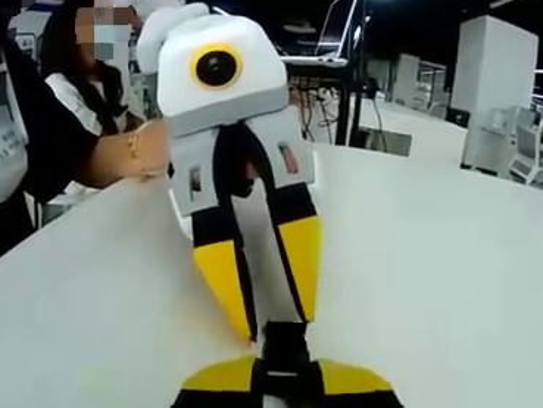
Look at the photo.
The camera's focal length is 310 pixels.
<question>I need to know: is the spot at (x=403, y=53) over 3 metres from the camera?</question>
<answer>Yep.</answer>
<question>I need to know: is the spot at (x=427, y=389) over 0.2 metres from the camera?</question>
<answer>Nope.</answer>
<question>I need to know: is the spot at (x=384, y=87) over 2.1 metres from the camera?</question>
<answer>Yep.</answer>
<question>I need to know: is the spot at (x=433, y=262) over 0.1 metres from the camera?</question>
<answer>Yep.</answer>
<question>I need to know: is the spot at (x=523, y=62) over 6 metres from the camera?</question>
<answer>Nope.</answer>
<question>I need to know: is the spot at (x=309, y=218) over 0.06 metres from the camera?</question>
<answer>Yep.</answer>
